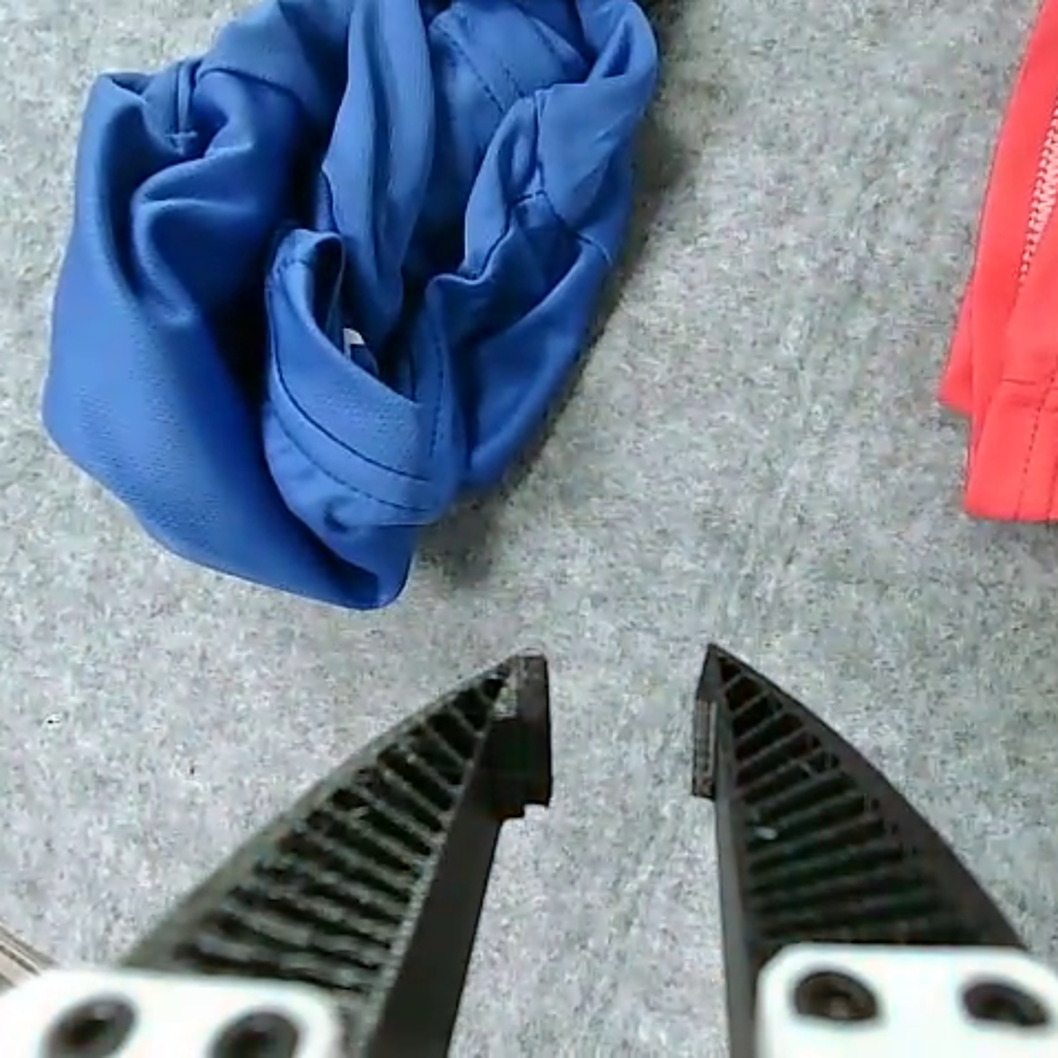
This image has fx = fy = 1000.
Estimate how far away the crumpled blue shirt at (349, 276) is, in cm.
23.4
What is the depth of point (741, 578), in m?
0.254
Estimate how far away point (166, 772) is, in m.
0.311
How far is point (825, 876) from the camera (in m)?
0.090
